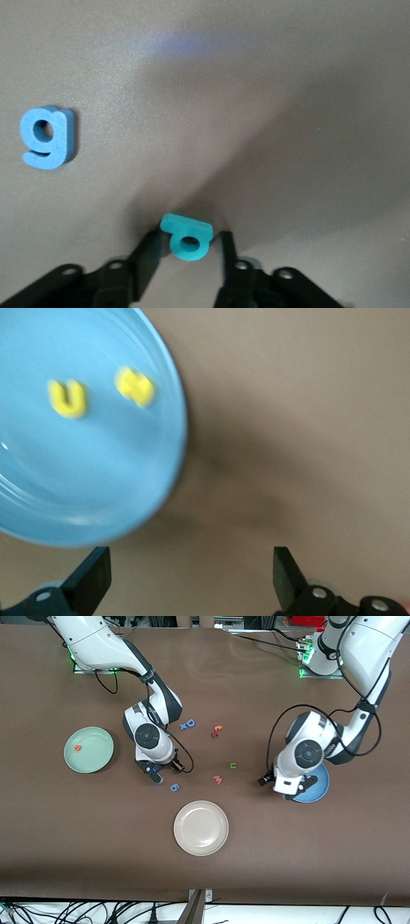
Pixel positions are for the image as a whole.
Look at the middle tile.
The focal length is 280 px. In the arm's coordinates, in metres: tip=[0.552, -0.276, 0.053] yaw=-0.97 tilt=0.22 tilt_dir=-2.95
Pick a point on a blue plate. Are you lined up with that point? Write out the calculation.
Blue plate: pixel (21, 480)
Spot straight below the gripper: (203, 505)
Gap right in the image ≈ -0.143 m
Gap up in the image ≈ 0.024 m
Image right, in the arm's axes = (cos(yaw), sin(yaw)) = (cos(-0.97), sin(-0.97)) = (0.565, -0.825)
Image up, in the arm's axes = (-sin(yaw), cos(yaw)) = (0.825, 0.565)
Move = gap right × image right + gap up × image up = -0.143 × (0.565, -0.825) + 0.024 × (0.825, 0.565) = (-0.061, 0.132) m
Target = tip + move = (0.552, -0.276) + (-0.061, 0.132) = (0.491, -0.144) m
Distance to move = √((-0.061)² + 0.132²) = 0.145 m
Lined up (within 0.02 m)? 0.145 ≥ 0.02, so no
